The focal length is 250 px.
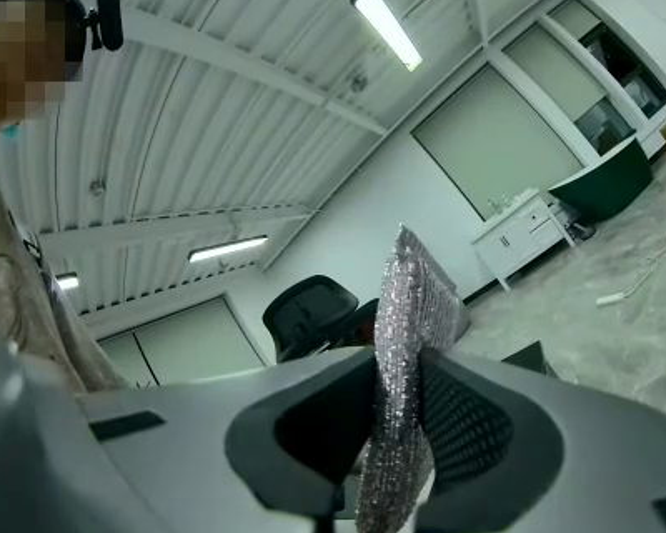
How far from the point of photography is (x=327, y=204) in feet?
14.20

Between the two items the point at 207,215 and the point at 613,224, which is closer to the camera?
the point at 613,224

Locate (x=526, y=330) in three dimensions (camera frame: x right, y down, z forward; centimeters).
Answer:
(145.5, 56.3, 157.6)

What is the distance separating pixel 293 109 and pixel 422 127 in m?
1.95

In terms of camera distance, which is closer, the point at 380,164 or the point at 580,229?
the point at 580,229

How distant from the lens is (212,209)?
3055mm

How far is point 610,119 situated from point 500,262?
2.57 metres

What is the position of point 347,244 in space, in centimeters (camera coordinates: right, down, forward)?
(22.9, -37.5, 426.8)

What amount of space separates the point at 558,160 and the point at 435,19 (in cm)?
235.8

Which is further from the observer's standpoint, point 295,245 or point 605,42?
point 295,245

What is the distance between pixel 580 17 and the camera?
1267 mm

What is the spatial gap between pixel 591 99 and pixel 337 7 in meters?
3.33

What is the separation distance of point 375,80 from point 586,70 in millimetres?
2926

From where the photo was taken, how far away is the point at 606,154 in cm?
161.5

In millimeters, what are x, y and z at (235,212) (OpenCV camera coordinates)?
(-1313, -684, 3358)

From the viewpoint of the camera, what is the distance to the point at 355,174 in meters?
3.89

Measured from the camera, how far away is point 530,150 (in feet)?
7.76

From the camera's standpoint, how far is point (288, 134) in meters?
2.60

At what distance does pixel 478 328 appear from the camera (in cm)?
230.1

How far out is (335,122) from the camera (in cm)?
279.3

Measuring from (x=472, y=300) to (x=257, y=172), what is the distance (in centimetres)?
328.1
